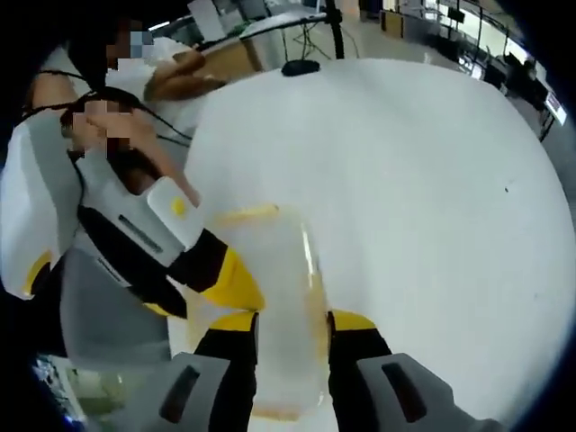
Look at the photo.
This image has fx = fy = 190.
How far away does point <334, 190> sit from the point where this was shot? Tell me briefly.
Relative to the camera, point <334, 190> sits at a depth of 9.1 in.
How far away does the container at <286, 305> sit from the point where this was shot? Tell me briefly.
Relative to the camera, the container at <286, 305> sits at a depth of 7.6 in.
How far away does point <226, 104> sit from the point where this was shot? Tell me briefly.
Relative to the camera, point <226, 104> sits at a depth of 15.1 in.
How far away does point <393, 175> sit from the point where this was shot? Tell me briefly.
Relative to the camera, point <393, 175> sits at a depth of 8.7 in.
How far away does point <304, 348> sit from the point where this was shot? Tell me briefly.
Relative to the camera, point <304, 348> sits at a depth of 6.7 in.
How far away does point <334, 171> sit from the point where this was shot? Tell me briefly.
Relative to the camera, point <334, 171> sits at a depth of 9.5 in.
